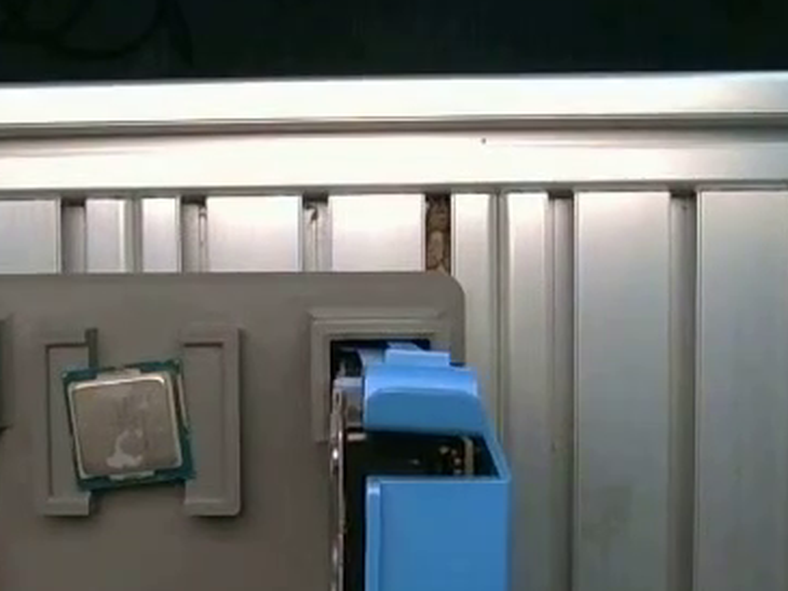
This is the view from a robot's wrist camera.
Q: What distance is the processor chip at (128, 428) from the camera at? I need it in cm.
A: 26.3 cm.
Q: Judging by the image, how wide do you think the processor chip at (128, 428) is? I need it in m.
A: 0.036 m.
